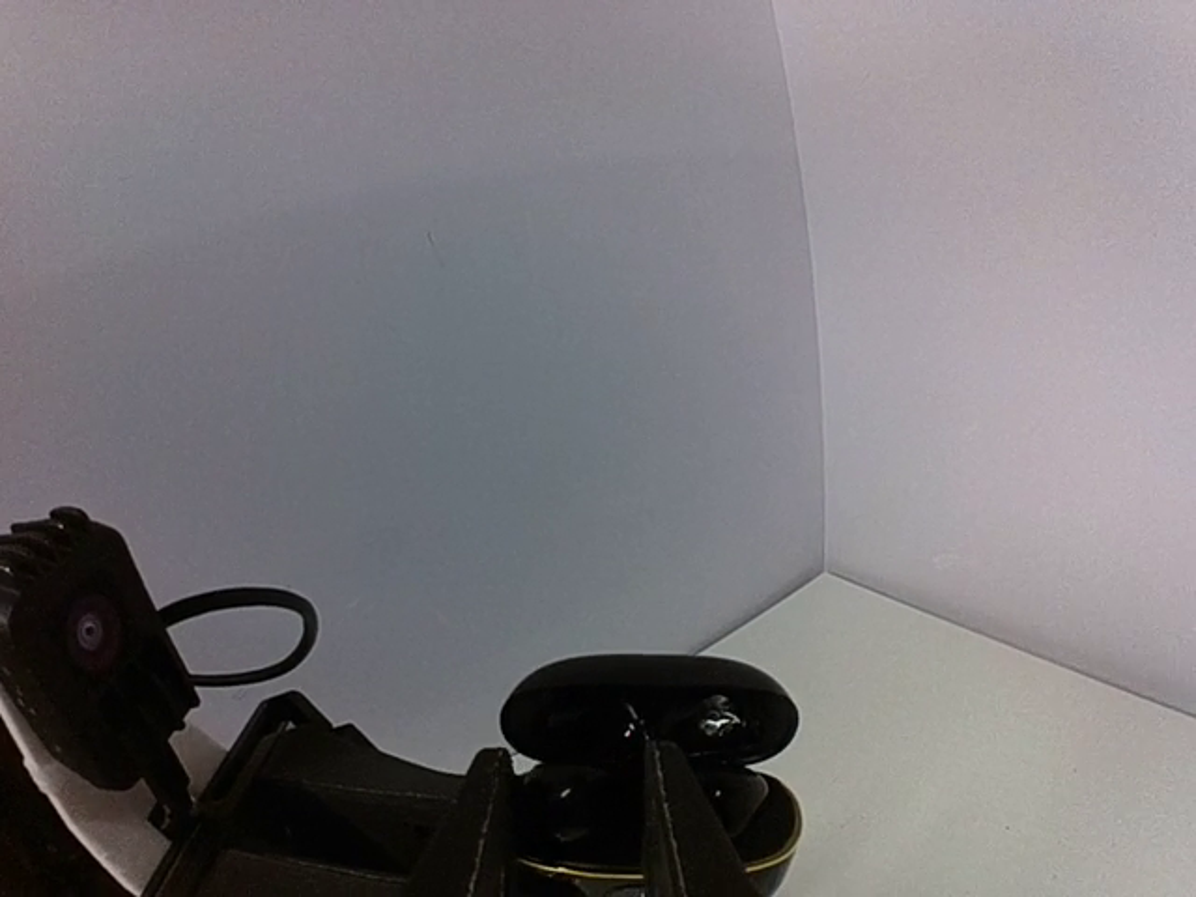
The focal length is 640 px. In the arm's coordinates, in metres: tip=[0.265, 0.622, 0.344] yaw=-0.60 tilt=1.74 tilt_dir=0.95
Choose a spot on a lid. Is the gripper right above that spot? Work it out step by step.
Lid: at (587, 711)
Going straight down, the gripper lands at: (587, 803)
Error right in the image ≈ 0.001 m
Error up in the image ≈ 0.014 m
Image right, in the arm's axes = (cos(yaw), sin(yaw)) = (cos(-0.60), sin(-0.60)) = (0.825, -0.565)
Image up, in the arm's axes = (-sin(yaw), cos(yaw)) = (0.565, 0.825)
Move = error right * image right + error up * image up = 0.001 * (0.825, -0.565) + 0.014 * (0.565, 0.825) = (0.009, 0.011) m
Target = tip + move = (0.265, 0.622) + (0.009, 0.011) = (0.274, 0.633) m
Length of the move = sqrt(0.009^2 + 0.011^2) = 0.014 m
Lined up (within 0.02 m)? 0.014 < 0.02, so yes
